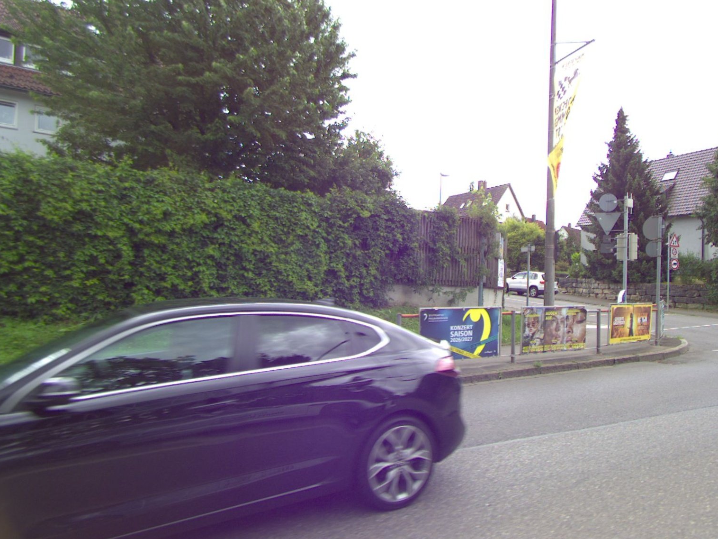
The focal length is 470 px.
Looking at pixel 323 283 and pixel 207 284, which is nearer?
pixel 207 284

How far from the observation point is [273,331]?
3.34 meters

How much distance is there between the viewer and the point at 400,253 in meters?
12.7

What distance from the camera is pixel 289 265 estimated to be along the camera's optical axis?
10.9 meters

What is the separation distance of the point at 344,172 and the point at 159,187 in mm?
5955

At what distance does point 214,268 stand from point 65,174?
308 centimetres

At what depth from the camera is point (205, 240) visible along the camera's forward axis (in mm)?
10156

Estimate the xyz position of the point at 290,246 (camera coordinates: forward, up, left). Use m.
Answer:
(11.00, 0.50, 1.58)

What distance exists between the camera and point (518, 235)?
3800 cm

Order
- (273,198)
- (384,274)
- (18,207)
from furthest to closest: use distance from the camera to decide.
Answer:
(384,274) → (273,198) → (18,207)

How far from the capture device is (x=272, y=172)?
13.2 meters

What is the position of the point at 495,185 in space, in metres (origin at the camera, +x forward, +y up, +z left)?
(60.10, 10.62, -17.93)

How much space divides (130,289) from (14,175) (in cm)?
262

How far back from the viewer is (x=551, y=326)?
368 inches

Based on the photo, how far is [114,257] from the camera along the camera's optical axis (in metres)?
9.38

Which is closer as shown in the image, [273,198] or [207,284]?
[207,284]

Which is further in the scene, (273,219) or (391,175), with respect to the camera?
(391,175)

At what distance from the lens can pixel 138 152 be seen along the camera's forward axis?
1223 cm

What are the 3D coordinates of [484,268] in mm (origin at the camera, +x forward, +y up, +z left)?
(14216, 28, -3891)

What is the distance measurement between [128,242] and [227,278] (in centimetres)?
198

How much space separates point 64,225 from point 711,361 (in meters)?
12.7

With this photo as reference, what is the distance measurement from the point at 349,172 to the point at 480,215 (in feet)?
13.9

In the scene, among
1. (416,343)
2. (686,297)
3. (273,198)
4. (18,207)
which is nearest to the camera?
(416,343)
